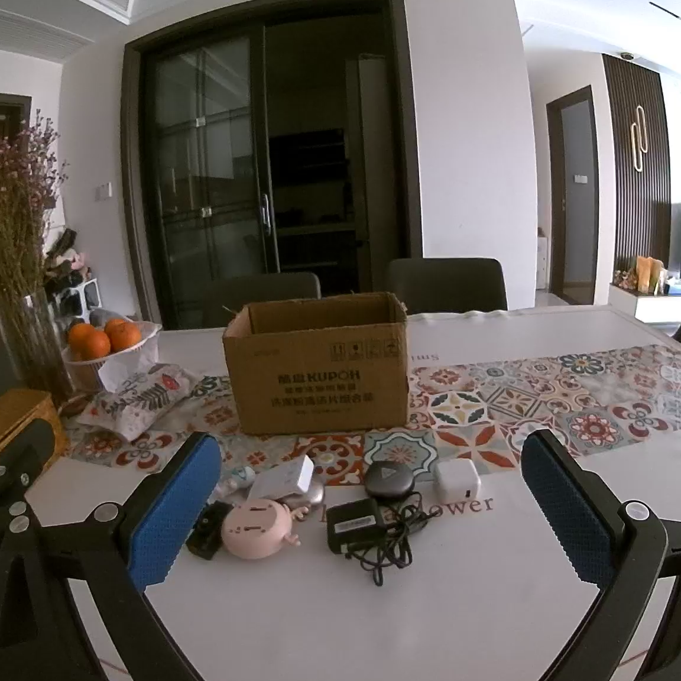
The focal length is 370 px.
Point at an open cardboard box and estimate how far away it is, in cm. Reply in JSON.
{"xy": [317, 372], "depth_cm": 44.8}
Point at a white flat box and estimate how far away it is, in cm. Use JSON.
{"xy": [285, 478], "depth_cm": 35.0}
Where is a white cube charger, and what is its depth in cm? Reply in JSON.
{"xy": [457, 481], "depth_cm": 34.3}
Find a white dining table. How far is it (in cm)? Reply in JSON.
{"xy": [660, 490], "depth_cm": 29.2}
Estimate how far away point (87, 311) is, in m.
1.640
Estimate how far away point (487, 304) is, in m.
1.067
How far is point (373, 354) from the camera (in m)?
0.445
